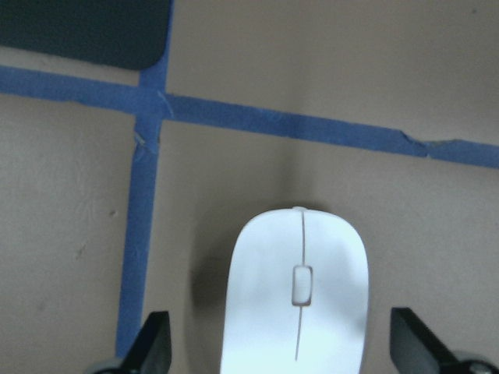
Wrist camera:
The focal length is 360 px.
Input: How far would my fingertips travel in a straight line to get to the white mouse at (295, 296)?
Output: 2.6 cm
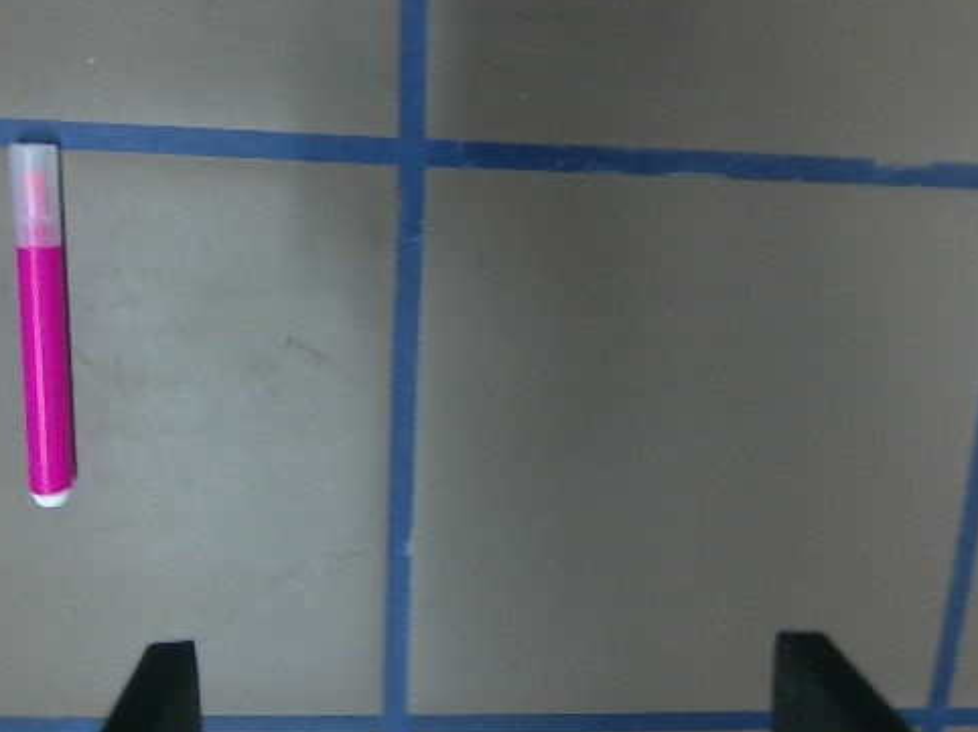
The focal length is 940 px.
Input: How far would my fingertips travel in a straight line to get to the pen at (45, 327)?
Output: 23.1 cm
